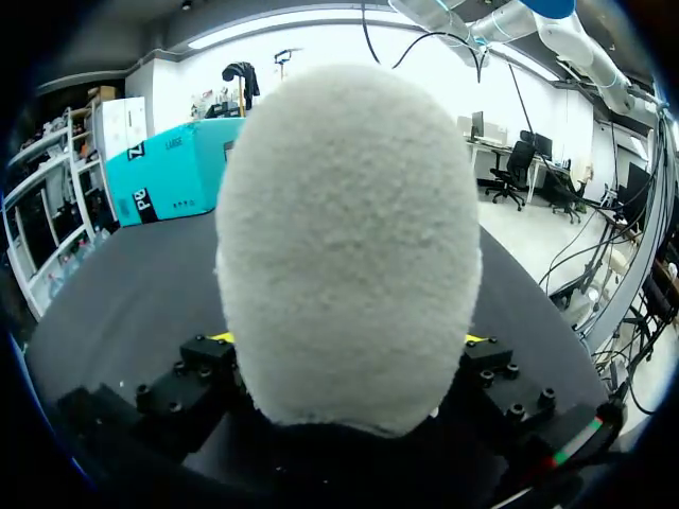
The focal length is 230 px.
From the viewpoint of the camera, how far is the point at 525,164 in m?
2.012

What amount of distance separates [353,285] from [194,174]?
35.9 cm

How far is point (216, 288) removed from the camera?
0.548 feet

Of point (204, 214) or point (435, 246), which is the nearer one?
point (435, 246)

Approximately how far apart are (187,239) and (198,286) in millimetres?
122

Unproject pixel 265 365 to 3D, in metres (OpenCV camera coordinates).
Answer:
(-0.020, 0.029, 0.048)

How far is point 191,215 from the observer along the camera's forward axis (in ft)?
1.040

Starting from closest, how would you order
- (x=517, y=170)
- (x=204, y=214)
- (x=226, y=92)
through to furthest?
(x=204, y=214) → (x=517, y=170) → (x=226, y=92)

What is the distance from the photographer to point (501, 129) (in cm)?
263.6

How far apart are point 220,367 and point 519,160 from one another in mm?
3164

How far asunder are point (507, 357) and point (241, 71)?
2809mm

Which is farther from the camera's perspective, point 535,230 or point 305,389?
point 535,230

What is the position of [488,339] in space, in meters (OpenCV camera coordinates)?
(0.060, 0.038, 0.074)

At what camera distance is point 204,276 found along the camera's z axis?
0.592 feet

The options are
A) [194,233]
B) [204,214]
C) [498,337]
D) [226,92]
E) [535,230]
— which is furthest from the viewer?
[226,92]

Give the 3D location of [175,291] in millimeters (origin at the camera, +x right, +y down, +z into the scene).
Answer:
(-157, 39, 161)

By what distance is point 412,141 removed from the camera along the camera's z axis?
0.131 feet

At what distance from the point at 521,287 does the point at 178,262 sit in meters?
0.350

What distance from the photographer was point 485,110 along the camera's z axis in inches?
100.45

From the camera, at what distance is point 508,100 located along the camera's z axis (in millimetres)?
2376

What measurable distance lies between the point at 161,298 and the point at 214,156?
277 millimetres

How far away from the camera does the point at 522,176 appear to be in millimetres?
2134

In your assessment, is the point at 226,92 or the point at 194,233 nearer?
the point at 194,233
